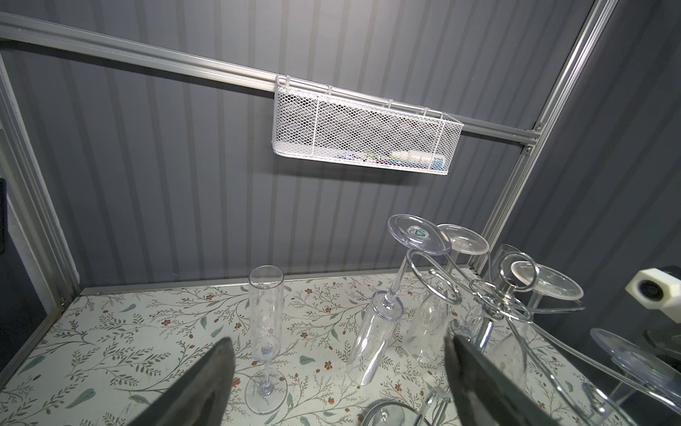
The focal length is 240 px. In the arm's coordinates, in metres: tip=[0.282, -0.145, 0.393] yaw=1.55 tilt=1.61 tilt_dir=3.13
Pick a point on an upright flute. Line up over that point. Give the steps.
Upright flute: pixel (264, 318)
Where the gripper would land: below the image
Gap right in the image ≈ -0.071 m
Gap up in the image ≈ 0.180 m
Image right, in the arm's axes = (cos(yaw), sin(yaw)) = (cos(1.55), sin(1.55)) = (0.021, 1.000)
Image up, in the arm's axes = (-sin(yaw), cos(yaw)) = (-1.000, 0.021)
Move = gap right × image right + gap up × image up = -0.071 × (0.021, 1.000) + 0.180 × (-1.000, 0.021) = (-0.181, -0.067) m
Goal = tip + move = (0.282, -0.145) + (-0.181, -0.067) = (0.101, -0.212) m
Distance to move = √((-0.181)² + (-0.067)²) = 0.193 m
Lined up already (within 0.02 m)? 0.193 ≥ 0.02, so no
